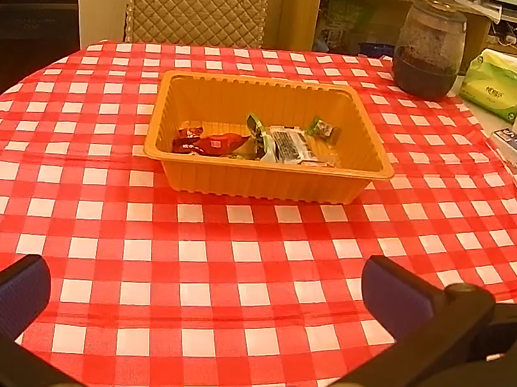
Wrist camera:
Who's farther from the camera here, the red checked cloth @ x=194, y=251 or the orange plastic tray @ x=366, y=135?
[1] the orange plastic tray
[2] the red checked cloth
[1] the orange plastic tray
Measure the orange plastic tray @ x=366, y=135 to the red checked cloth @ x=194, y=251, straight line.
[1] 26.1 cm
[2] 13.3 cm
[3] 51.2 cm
[1] 26.1 cm
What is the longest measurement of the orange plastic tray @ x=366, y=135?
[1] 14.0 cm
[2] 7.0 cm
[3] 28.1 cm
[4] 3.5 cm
[3] 28.1 cm
